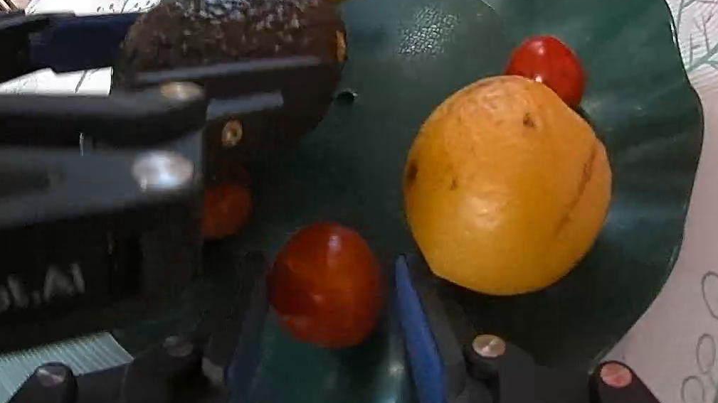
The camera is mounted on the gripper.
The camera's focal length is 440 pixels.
(1) If the smooth round yellow-orange fruit near (505,185) were nudged slightly to the left in the image, would the gap between it and the glossy red tomato near (327,288) in the photo shrink?
Solution: Yes
(2) Scanning the photo from the right edge inward, does the glossy red tomato near (327,288) show up later than the smooth round yellow-orange fruit near (505,185)?
Solution: Yes
